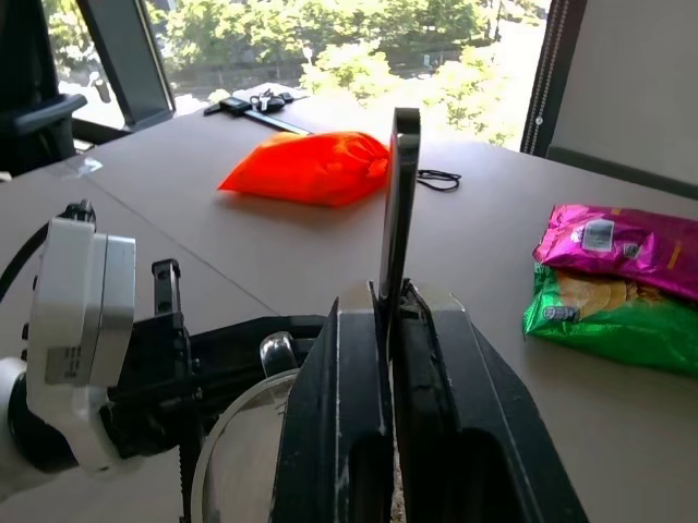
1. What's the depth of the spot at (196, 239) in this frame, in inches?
Approximately 17.5 in.
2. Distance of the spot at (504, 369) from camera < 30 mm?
Nope
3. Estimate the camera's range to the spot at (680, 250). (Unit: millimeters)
That's 334 mm.
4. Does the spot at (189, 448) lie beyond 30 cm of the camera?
Nope
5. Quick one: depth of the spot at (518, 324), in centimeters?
About 34.1 cm from the camera.
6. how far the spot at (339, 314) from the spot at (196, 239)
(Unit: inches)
Best guess: 15.7 in.
